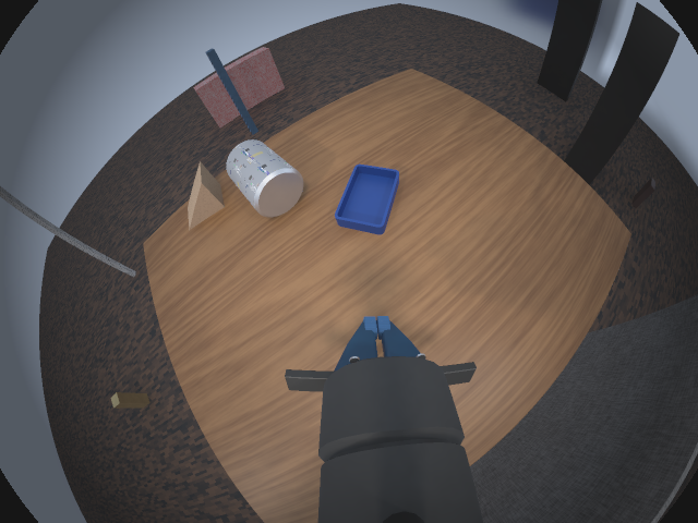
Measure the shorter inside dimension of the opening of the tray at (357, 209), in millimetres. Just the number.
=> 55
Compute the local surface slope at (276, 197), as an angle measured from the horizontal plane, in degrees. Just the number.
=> 90
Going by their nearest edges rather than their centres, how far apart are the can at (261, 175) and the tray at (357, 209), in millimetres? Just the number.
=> 56
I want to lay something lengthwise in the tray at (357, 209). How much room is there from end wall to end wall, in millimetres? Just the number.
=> 85
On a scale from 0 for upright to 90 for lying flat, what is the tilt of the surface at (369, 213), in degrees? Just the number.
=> 90
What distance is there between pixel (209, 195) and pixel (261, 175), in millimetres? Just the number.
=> 121
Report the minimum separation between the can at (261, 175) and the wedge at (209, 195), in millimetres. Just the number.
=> 35
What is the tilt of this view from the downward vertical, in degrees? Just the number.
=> 24
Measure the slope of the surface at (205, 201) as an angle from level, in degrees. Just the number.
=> 90
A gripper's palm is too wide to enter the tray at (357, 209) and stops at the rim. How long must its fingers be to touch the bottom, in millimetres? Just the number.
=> 15
